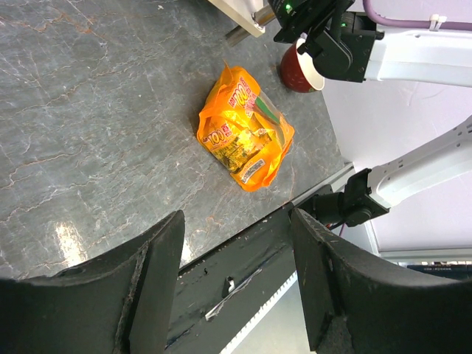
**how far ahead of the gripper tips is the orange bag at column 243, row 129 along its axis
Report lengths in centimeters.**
22.2

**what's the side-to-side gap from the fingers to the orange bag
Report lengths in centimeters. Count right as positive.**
0.7

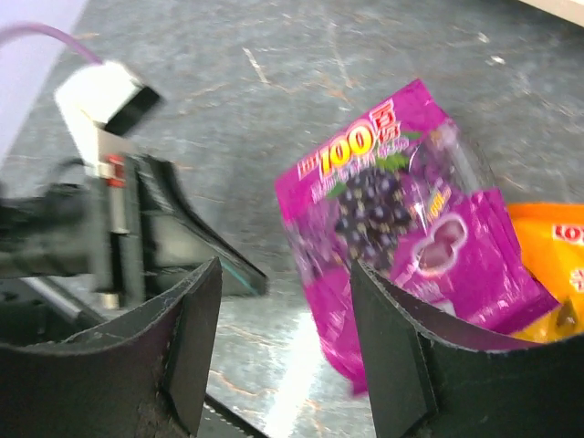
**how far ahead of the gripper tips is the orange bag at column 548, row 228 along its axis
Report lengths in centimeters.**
4.1

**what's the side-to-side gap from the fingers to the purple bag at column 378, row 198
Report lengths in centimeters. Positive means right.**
5.8

